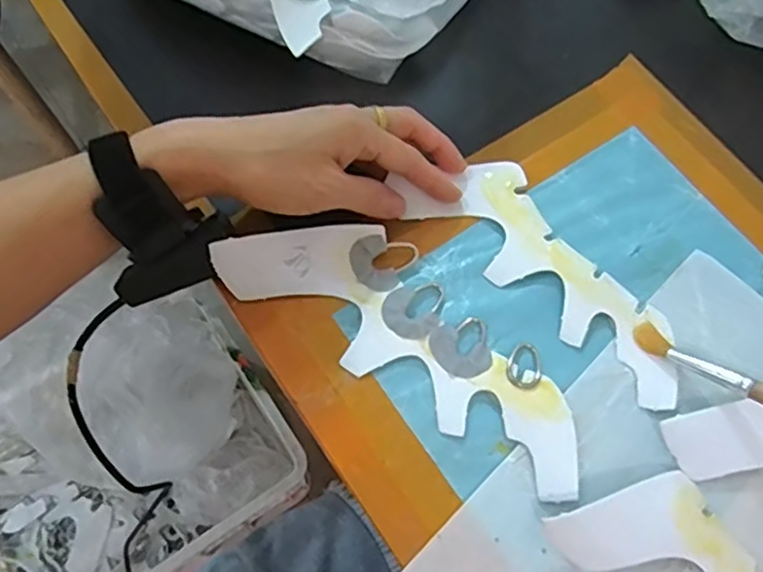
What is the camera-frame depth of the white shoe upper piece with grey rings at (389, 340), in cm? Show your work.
Opposite edges: (208, 247), (577, 493)
Real size across the line of sight ≈ 24.6 cm
Size in pixels = √((577 - 208)² + (493 - 247)²) = 443 px
Focal length ≈ 650 px
Distance = focal length · real size / size in pixels = 650 · 24.6 / 443 = 36.1 cm
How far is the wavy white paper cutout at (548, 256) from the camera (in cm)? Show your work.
Opposite edges: (389, 175), (677, 404)
Real size across the line of sight ≈ 22.2 cm
Size in pixels = √((677 - 389)² + (404 - 175)²) = 368 px
Distance = focal length · real size / size in pixels = 650 · 22.2 / 368 = 39.2 cm
